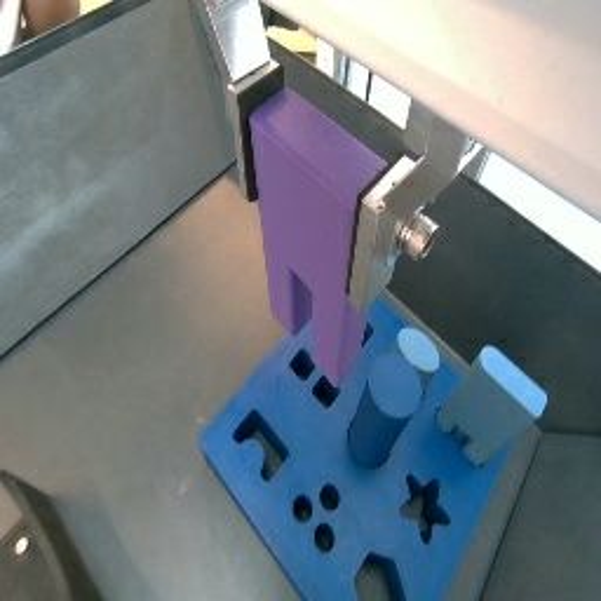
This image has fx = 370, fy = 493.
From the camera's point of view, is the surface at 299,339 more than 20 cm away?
yes
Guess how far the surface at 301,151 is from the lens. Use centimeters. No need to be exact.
~12 cm
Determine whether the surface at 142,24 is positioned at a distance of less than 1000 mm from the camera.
yes
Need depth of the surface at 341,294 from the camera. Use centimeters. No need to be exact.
~14 cm
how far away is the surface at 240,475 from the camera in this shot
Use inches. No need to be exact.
~14 in
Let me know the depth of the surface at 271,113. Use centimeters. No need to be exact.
~13 cm
